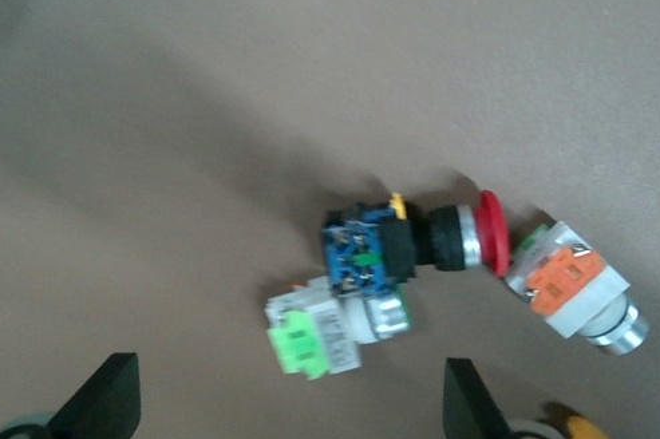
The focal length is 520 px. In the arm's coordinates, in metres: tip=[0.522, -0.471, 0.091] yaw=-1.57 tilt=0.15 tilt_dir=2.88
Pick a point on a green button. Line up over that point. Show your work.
Green button: at (319, 333)
Where the gripper would land: (310, 285)
Gap right in the image ≈ 0.004 m
Gap up in the image ≈ -0.018 m
Image right, in the arm's axes = (cos(yaw), sin(yaw)) = (cos(-1.57), sin(-1.57)) = (0.001, -1.000)
Image up, in the arm's axes = (-sin(yaw), cos(yaw)) = (1.000, 0.001)
Move = gap right · image right + gap up · image up = 0.004 · (0.001, -1.000) + (-0.018) · (1.000, 0.001) = (-0.018, -0.004) m
Goal = tip + move = (0.522, -0.471) + (-0.018, -0.004) = (0.504, -0.475) m
Length of the move = √((-0.018)² + (-0.004)²) = 0.018 m
Lined up already (within 0.02 m)? 0.018 < 0.02, so yes
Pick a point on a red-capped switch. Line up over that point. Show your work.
Red-capped switch: at (422, 245)
Where the gripper would land: (310, 285)
Gap right in the image ≈ 0.049 m
Gap up in the image ≈ 0.024 m
Image right, in the arm's axes = (cos(yaw), sin(yaw)) = (cos(-1.57), sin(-1.57)) = (0.001, -1.000)
Image up, in the arm's axes = (-sin(yaw), cos(yaw)) = (1.000, 0.001)
Move = gap right · image right + gap up · image up = 0.049 · (0.001, -1.000) + 0.024 · (1.000, 0.001) = (0.024, -0.049) m
Goal = tip + move = (0.522, -0.471) + (0.024, -0.049) = (0.546, -0.520) m
Length of the move = √(0.024² + (-0.049)²) = 0.055 m
Lined up already (within 0.02 m)? 0.055 ≥ 0.02, so no
